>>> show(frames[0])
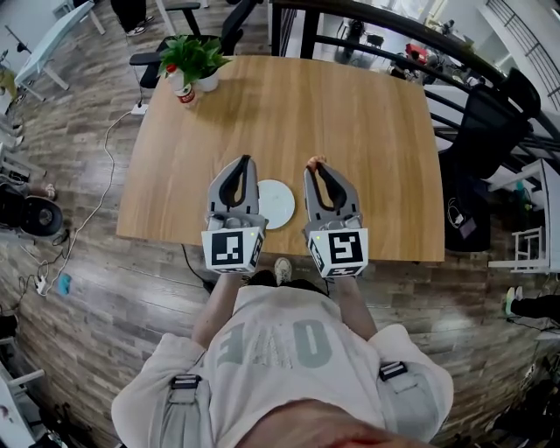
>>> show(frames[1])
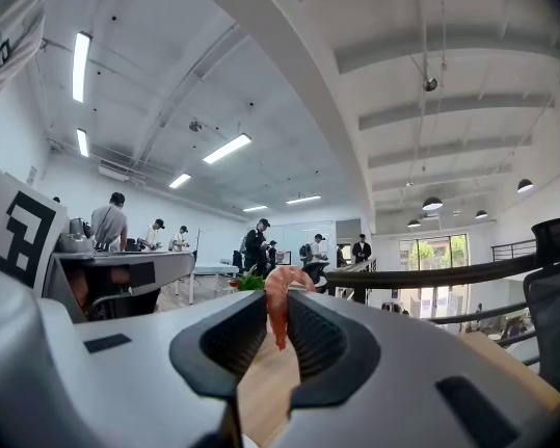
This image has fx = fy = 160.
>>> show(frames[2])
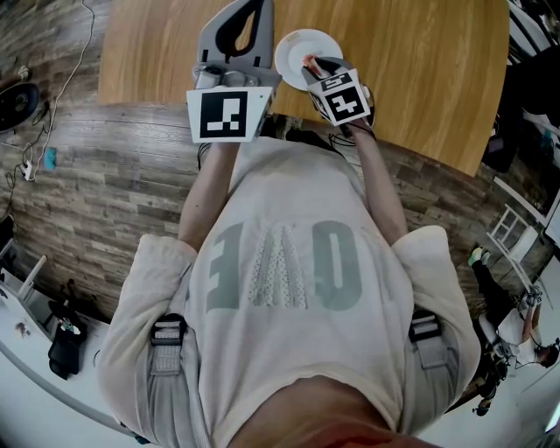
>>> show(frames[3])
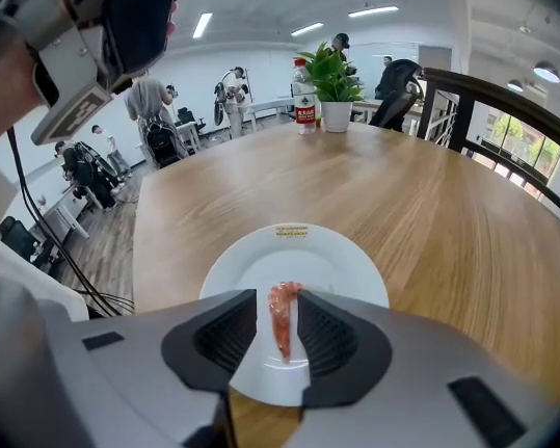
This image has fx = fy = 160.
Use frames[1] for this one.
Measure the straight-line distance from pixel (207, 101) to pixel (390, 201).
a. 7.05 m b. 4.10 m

a

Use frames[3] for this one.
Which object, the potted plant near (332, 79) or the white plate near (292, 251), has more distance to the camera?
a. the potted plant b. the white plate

a

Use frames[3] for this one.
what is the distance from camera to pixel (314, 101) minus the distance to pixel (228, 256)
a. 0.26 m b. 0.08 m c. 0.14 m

a

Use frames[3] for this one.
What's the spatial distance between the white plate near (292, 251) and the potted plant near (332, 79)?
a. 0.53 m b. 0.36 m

a

